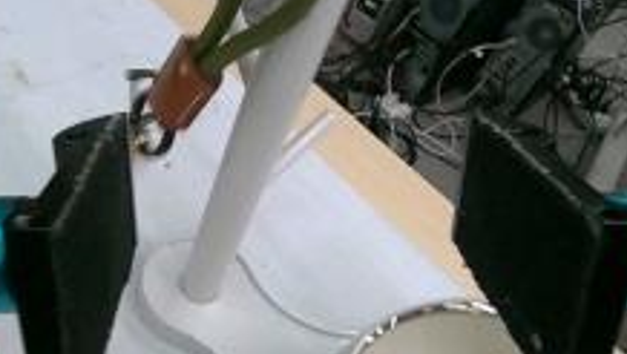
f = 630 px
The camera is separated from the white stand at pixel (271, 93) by 212 millimeters.
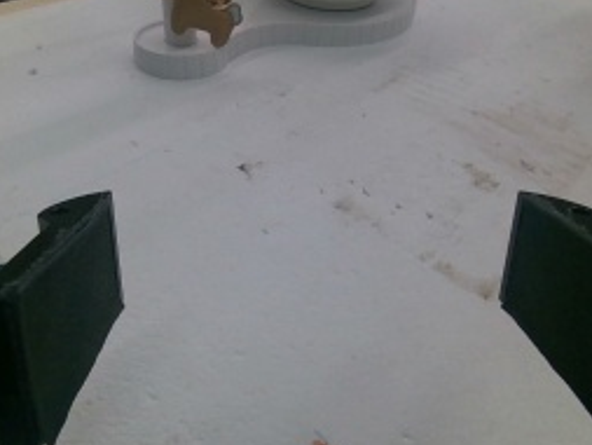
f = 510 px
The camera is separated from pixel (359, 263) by 208 millimeters.
